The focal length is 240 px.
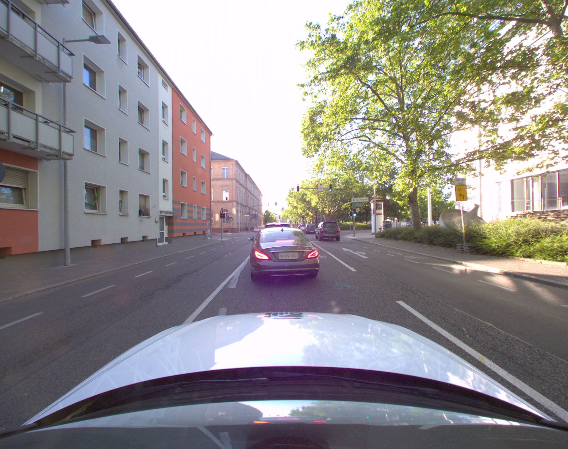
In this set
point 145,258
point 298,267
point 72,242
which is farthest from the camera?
point 145,258

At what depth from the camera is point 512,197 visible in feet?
75.5

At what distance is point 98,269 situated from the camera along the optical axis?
8.57m

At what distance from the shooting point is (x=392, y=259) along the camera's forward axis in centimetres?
1019

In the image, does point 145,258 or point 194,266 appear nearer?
point 194,266

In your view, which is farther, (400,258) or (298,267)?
(400,258)

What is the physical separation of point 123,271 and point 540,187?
31.4 meters

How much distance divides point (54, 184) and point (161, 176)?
8203mm

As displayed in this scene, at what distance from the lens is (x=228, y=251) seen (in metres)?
14.3

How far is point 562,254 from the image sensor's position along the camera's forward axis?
7784mm

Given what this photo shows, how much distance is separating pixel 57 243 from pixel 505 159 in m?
17.7

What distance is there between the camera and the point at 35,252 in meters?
8.09

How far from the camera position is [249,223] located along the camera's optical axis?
195 feet

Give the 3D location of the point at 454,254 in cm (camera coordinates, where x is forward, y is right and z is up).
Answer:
(1100, 778, -135)

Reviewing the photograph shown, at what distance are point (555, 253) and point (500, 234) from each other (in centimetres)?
194

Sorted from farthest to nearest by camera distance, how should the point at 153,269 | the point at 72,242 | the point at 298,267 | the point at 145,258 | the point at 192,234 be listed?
1. the point at 192,234
2. the point at 145,258
3. the point at 72,242
4. the point at 153,269
5. the point at 298,267

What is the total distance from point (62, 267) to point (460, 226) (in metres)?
17.7

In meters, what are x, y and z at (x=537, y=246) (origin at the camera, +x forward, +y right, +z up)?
(8.35, 8.74, -0.76)

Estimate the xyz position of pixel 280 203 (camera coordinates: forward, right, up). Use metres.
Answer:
(47.91, -0.88, 4.09)

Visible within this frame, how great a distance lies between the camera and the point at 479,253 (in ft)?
34.9

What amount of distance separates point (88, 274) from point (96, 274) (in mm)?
264

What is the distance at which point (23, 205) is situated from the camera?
7.95 metres

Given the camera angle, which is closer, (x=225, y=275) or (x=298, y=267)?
(x=298, y=267)
